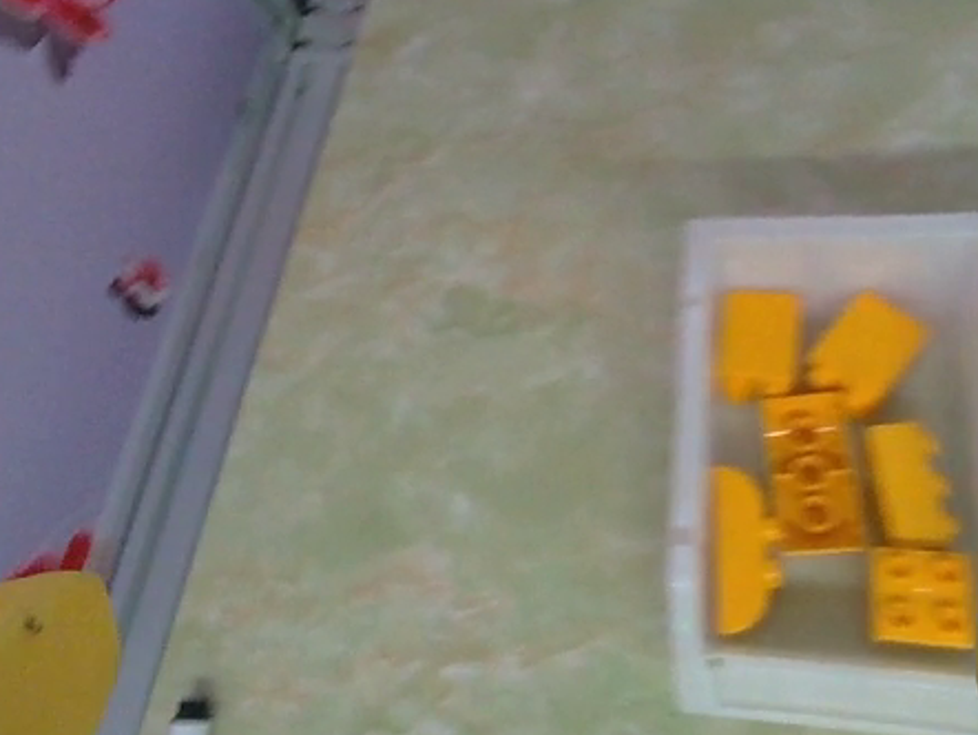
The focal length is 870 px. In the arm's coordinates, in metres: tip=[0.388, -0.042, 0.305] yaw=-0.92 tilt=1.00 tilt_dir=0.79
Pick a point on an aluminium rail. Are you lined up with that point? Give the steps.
Aluminium rail: pixel (213, 406)
Going straight down, the gripper lands at: (691, 689)
Error right in the image ≈ -0.249 m
Error up in the image ≈ 0.142 m
Image right, in the arm's axes = (cos(yaw), sin(yaw)) = (cos(-0.92), sin(-0.92)) = (0.606, -0.796)
Image up, in the arm's axes = (-sin(yaw), cos(yaw)) = (0.796, 0.606)
Move = error right · image right + error up · image up = -0.249 · (0.606, -0.796) + 0.142 · (0.796, 0.606) = (-0.038, 0.284) m
Goal = tip + move = (0.388, -0.042) + (-0.038, 0.284) = (0.350, 0.242) m
Distance to move = √((-0.038)² + 0.284²) = 0.287 m
Lined up (within 0.02 m)? 0.287 ≥ 0.02, so no
